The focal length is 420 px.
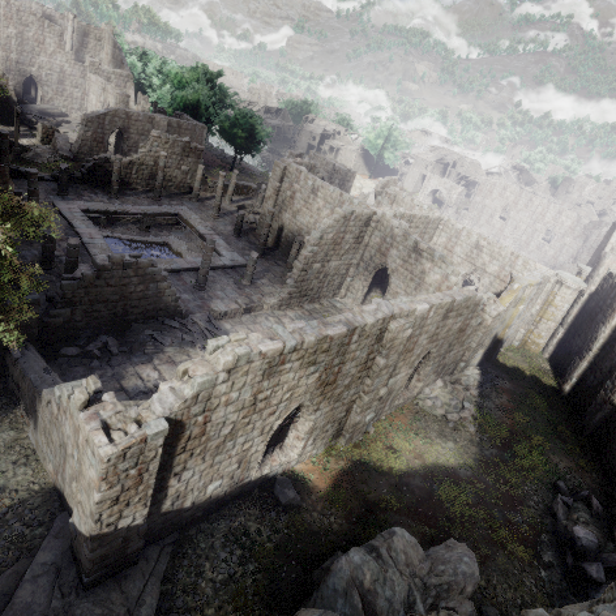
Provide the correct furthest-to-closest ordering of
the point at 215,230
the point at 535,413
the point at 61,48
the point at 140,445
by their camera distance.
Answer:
1. the point at 61,48
2. the point at 215,230
3. the point at 535,413
4. the point at 140,445

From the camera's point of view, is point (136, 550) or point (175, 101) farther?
point (175, 101)

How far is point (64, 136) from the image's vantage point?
4509 centimetres

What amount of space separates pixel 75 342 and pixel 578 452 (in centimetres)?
2457

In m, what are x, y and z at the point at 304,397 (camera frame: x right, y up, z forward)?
(-0.05, -2.86, 13.79)

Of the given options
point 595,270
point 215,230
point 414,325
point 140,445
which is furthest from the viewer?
point 215,230

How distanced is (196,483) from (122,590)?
288cm

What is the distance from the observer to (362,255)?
2839cm

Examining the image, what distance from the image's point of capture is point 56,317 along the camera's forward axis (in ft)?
57.6

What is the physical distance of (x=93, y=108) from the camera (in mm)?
57688

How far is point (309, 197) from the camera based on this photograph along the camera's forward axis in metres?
31.6

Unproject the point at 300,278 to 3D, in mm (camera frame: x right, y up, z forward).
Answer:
(-366, 1908, 26182)

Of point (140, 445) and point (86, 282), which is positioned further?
point (86, 282)

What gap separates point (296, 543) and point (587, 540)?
10.7 m

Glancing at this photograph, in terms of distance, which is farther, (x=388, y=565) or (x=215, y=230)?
(x=215, y=230)

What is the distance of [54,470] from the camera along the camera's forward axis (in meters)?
13.6

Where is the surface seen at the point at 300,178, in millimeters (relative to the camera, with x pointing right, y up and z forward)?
(-471, 10147, 31956)

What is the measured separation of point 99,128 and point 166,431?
4382cm

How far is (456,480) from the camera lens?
1765 cm

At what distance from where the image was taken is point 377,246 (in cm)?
2755

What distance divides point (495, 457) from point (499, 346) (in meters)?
9.63

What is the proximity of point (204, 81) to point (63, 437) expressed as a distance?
2622 inches

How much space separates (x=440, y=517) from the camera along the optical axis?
1594 cm
